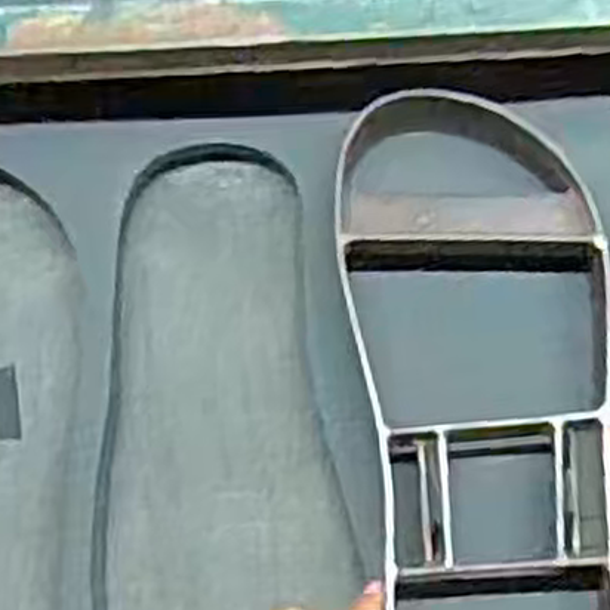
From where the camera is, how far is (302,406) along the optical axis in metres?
0.549

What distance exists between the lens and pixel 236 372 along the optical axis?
0.562 metres

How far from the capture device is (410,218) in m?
0.530

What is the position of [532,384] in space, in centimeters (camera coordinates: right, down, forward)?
(10.8, 3.8, 54.6)

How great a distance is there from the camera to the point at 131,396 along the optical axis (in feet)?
1.839

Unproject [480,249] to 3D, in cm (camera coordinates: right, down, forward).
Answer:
(8.2, -2.6, 53.2)

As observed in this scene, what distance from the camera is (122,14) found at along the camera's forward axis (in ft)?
1.695

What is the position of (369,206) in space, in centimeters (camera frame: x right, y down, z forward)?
(3.0, -4.5, 53.0)

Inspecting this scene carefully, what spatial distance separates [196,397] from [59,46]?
0.569 feet

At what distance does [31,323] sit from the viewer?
57.6 cm

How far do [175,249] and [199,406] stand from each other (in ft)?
0.261

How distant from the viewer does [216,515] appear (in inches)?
21.30

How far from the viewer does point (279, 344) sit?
1.841 feet

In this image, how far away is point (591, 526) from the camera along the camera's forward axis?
0.476 m
